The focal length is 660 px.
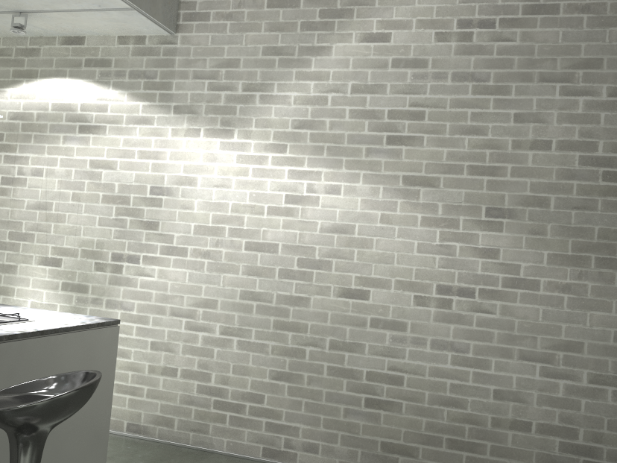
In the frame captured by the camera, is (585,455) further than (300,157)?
No

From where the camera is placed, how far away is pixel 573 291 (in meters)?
4.05

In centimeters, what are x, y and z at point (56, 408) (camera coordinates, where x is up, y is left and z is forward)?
(-62, 88, 231)

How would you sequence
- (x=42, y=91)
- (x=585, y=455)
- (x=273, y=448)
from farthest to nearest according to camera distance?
(x=42, y=91)
(x=273, y=448)
(x=585, y=455)

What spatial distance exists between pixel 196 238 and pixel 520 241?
224 cm

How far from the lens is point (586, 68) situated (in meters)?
4.09

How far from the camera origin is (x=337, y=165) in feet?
14.8

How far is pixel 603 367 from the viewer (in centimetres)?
398

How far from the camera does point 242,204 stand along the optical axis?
471 cm

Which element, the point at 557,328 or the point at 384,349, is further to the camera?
the point at 384,349

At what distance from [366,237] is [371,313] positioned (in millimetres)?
507

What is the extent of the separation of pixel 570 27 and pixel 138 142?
10.2ft

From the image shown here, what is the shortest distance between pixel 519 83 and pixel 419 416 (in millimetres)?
2227

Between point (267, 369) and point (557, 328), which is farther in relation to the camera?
point (267, 369)

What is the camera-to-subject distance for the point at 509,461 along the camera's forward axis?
4.11 metres

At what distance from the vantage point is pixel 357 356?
14.5 feet

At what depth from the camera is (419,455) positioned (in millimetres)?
4266

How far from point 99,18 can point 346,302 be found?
268cm

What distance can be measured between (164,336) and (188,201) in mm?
999

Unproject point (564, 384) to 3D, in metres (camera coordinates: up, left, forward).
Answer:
(-0.93, -1.56, 4.04)

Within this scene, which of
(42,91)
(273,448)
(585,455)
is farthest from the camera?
(42,91)

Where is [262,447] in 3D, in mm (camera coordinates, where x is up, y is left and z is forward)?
(-1487, 316, 4574)

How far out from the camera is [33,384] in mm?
2647
